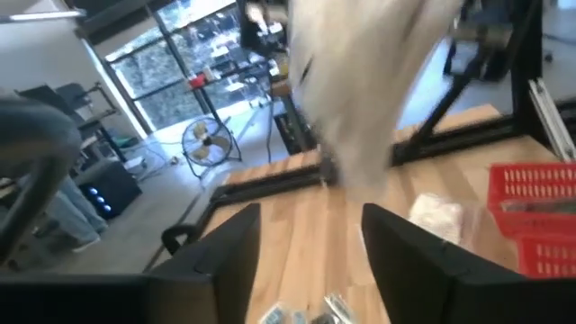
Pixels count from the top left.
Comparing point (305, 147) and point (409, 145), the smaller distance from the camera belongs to point (409, 145).
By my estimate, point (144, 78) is 4.47 m from the camera.
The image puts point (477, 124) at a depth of 0.63 m.
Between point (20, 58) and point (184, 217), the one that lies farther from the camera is point (20, 58).
